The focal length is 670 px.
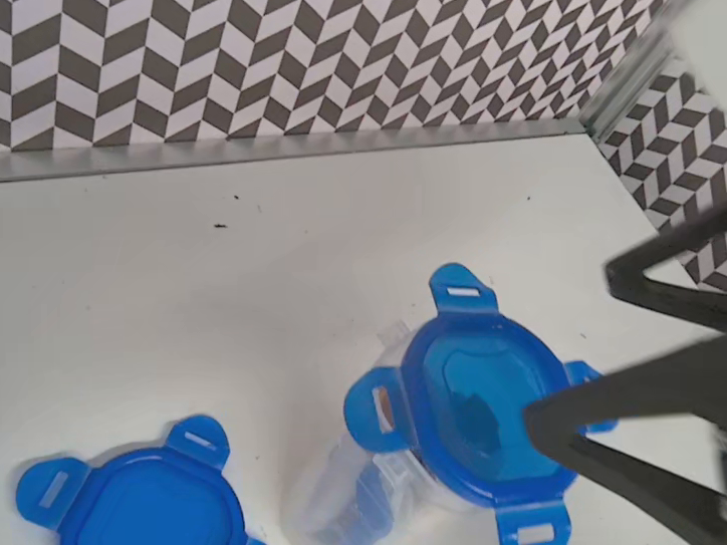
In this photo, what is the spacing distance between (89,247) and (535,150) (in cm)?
46.3

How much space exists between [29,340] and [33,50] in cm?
16.0

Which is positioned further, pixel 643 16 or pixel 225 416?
pixel 643 16

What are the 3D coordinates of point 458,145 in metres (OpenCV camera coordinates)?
(0.094, -0.113, 0.645)

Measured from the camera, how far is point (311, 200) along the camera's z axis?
524 millimetres

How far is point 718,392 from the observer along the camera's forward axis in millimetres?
159

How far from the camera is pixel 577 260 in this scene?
0.62 m

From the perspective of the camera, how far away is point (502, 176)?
0.65 meters

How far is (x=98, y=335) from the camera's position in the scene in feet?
1.27

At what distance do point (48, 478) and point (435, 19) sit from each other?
1.362 feet

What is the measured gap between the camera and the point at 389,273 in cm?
51.3

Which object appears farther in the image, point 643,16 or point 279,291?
point 643,16

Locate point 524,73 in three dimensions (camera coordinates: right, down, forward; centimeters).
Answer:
(16.1, -18.2, 66.0)

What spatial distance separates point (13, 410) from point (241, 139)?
0.27 meters

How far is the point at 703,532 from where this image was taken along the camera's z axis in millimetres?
178

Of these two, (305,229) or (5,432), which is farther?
(305,229)

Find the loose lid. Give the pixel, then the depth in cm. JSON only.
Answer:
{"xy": [150, 537], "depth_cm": 33.2}

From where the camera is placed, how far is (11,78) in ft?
1.33
